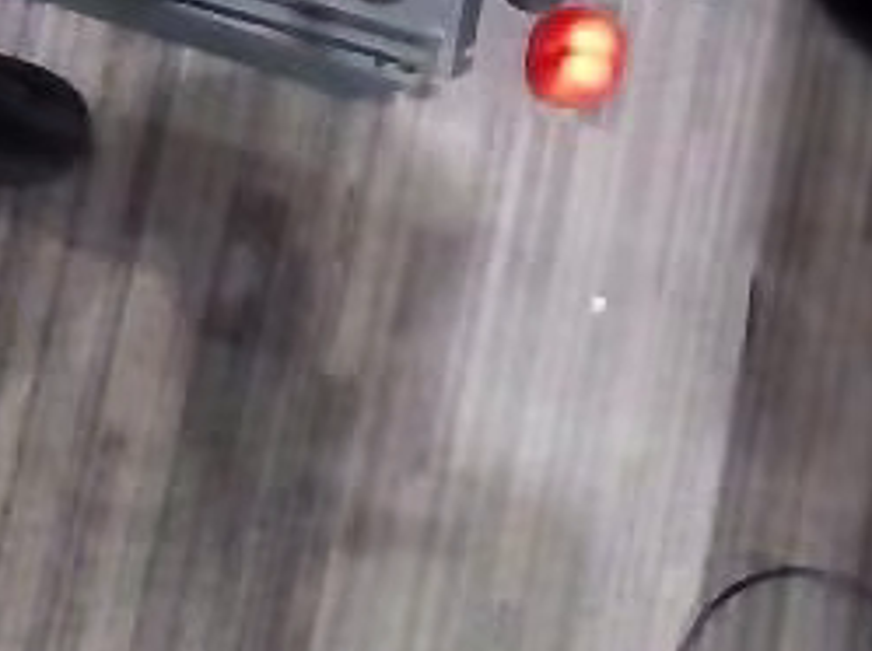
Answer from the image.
the small red light breadth (cm) = 6
